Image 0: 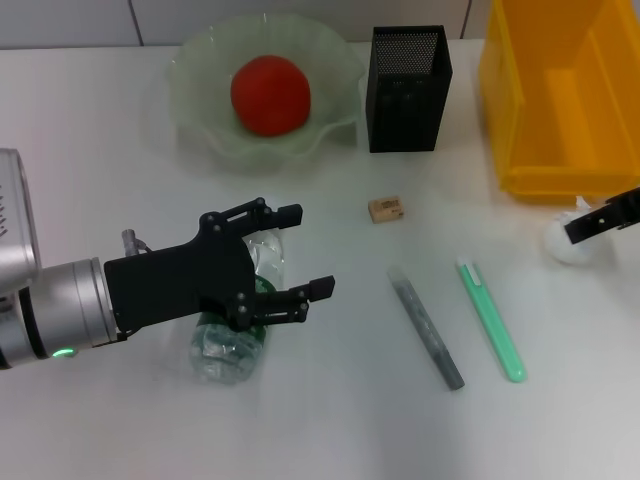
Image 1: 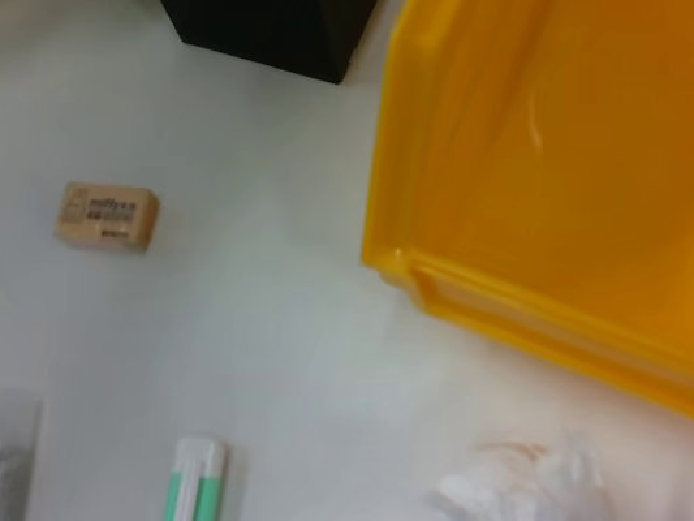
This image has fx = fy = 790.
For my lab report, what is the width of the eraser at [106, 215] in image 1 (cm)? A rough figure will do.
2 centimeters
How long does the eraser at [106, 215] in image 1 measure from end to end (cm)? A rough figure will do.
3 centimeters
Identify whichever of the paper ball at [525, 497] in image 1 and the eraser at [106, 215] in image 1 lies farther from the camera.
the eraser
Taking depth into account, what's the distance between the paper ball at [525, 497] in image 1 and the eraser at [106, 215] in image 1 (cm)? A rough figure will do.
17 centimeters
